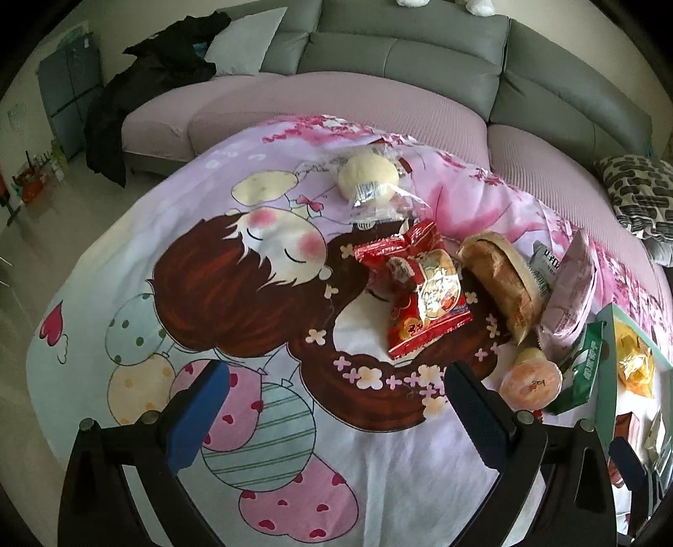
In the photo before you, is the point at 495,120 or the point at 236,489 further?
the point at 495,120

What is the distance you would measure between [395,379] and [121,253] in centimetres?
26.7

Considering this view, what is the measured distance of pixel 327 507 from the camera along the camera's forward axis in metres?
0.108

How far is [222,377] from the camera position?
0.099 m

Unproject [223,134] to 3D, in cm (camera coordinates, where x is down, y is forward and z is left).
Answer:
(-38.0, 51.0, 27.3)

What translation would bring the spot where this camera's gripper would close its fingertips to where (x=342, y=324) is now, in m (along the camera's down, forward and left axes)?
(-0.011, 0.043, -0.005)

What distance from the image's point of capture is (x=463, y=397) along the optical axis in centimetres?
8.7

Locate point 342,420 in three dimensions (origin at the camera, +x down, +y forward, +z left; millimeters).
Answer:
(77, 139, -4)

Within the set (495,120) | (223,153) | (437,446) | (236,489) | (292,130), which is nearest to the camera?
(236,489)

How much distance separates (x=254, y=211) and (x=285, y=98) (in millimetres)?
458

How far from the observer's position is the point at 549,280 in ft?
0.577

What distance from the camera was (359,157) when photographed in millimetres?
208

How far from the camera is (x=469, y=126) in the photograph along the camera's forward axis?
1.579ft

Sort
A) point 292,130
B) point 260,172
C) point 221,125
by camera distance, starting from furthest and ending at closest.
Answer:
point 221,125
point 292,130
point 260,172

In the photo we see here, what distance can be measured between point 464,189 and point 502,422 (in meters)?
0.282

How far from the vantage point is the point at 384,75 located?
661 millimetres

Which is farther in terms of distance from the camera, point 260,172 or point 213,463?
point 260,172

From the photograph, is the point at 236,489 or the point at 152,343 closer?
the point at 236,489

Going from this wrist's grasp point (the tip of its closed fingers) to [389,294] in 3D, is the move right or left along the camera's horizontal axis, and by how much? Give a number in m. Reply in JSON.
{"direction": "right", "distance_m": 0.041}

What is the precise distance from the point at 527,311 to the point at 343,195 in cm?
18.6

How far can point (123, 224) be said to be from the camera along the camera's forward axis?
20.8 cm

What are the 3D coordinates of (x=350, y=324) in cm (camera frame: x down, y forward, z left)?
(2.3, 17.4, -1.0)

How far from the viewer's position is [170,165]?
26.83 inches

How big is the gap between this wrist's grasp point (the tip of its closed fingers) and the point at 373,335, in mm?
48

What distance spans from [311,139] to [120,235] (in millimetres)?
265

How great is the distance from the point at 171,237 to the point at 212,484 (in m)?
0.203

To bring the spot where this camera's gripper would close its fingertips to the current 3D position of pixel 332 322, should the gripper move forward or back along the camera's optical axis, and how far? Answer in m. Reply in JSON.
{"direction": "forward", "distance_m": 0.043}
